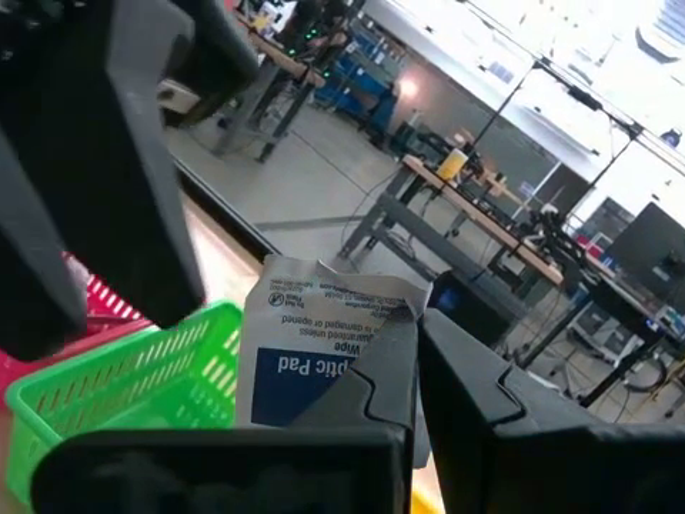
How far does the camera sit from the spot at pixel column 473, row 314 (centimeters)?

The distance between the lens and the spot at pixel column 473, row 314 is 259 cm.

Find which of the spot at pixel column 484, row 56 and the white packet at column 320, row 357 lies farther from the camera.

Ranking the spot at pixel column 484, row 56 and the white packet at column 320, row 357 by depth, the farther comes out as the spot at pixel column 484, row 56.

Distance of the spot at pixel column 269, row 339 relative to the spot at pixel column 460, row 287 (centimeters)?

Straight-line distance, the spot at pixel column 460, row 287 to the spot at pixel column 269, row 339: 259 cm.

